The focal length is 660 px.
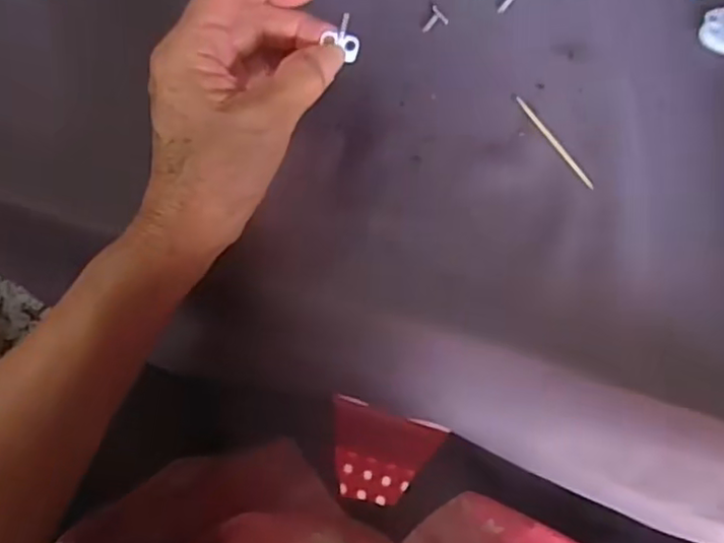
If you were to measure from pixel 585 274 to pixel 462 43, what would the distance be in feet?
0.459

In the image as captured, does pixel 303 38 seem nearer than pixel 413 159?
Yes

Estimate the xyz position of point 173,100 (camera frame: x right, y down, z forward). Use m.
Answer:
(-0.080, -0.072, 0.270)

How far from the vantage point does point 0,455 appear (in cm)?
26.8

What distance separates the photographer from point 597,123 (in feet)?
1.162

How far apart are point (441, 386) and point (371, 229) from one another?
95 mm

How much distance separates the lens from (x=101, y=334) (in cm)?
26.9

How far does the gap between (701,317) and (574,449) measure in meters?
0.099

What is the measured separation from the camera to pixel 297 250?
33.2cm

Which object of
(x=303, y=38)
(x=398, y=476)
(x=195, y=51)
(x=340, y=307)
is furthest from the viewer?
(x=398, y=476)

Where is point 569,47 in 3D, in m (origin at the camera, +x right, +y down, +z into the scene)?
(0.112, -0.122, 0.362)

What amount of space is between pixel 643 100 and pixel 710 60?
0.047 meters

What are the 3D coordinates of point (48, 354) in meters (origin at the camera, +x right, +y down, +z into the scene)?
(-0.133, 0.035, 0.270)

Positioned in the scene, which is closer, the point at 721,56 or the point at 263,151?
the point at 263,151

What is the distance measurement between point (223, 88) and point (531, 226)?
167mm

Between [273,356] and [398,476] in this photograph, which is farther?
[398,476]

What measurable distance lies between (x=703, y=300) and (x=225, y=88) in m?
0.252

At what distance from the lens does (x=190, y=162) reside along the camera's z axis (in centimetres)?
27.0

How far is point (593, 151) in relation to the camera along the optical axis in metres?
0.351

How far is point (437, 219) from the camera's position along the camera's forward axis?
1.101 feet

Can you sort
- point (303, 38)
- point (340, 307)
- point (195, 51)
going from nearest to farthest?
point (195, 51)
point (303, 38)
point (340, 307)

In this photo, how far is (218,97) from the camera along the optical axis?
0.895ft

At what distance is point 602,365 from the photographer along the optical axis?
33.5 cm
